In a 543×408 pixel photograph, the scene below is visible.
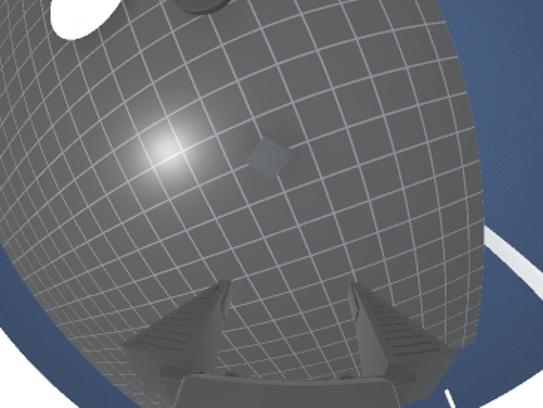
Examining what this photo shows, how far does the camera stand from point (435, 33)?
272 millimetres

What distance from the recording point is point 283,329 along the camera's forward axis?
46.7 centimetres

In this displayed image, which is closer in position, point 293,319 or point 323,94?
point 323,94

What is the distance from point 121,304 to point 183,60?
0.479 metres

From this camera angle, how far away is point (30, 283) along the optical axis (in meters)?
0.502

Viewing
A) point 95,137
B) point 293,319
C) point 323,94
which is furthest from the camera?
point 293,319

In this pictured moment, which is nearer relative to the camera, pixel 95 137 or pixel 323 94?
pixel 323 94

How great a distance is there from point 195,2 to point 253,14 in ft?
0.256

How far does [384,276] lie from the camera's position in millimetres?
411

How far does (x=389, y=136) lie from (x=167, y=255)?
0.391m

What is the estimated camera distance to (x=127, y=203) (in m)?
0.395

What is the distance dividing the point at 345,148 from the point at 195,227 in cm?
24.9

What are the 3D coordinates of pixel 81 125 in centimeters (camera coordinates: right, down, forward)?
(-31.5, -13.2, 35.2)

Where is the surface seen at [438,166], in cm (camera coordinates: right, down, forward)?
(24.5, -6.0, 34.0)

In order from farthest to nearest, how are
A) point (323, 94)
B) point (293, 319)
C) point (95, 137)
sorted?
point (293, 319), point (95, 137), point (323, 94)

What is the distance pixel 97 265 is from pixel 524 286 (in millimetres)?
2521

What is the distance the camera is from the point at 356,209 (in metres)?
0.373

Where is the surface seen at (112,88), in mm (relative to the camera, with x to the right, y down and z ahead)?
(-242, -176, 330)

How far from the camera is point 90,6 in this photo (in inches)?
10.89

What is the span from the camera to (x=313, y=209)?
378 mm

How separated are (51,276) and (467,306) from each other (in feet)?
3.138

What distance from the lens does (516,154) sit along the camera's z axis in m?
1.029

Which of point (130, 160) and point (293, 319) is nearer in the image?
point (130, 160)
